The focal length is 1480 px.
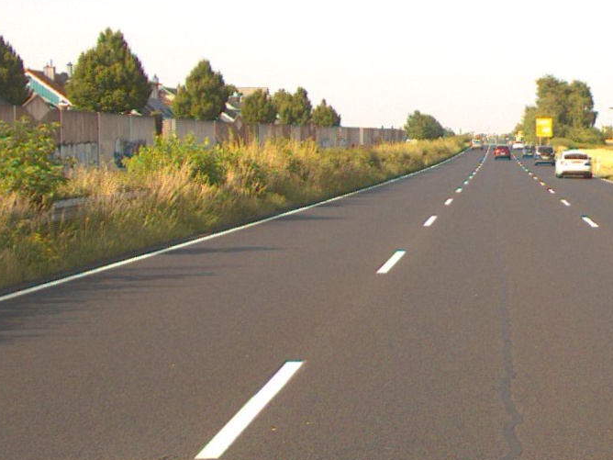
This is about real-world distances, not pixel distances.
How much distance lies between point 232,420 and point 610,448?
2239 millimetres

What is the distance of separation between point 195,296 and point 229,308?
1.52 m

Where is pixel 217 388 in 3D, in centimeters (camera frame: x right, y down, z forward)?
(-57, 97, 985)

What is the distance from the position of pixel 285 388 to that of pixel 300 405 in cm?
62

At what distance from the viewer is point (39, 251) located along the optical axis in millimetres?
19165

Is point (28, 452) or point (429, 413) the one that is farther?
point (429, 413)

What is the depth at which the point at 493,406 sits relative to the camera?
29.6ft

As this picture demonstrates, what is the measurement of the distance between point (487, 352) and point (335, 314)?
2.94 meters

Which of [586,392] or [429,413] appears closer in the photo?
[429,413]

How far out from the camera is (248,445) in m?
7.92

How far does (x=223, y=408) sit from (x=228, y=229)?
65.8 ft

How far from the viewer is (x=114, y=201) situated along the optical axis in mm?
24191

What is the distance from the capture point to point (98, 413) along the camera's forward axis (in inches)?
356

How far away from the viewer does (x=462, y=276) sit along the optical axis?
59.2ft

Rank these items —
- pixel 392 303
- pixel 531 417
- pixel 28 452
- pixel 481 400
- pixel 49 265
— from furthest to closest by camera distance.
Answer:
pixel 49 265 → pixel 392 303 → pixel 481 400 → pixel 531 417 → pixel 28 452

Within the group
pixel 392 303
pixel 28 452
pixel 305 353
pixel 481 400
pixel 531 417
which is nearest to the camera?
pixel 28 452

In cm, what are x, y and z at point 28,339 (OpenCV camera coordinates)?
(-220, 83, 1249)

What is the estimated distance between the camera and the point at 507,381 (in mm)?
9975

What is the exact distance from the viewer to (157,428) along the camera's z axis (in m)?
8.55

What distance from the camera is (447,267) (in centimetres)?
1951

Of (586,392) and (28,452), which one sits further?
(586,392)

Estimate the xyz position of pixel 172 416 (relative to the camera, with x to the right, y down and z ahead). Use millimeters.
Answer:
(-761, 1022, 8849)

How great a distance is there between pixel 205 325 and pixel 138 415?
448 cm
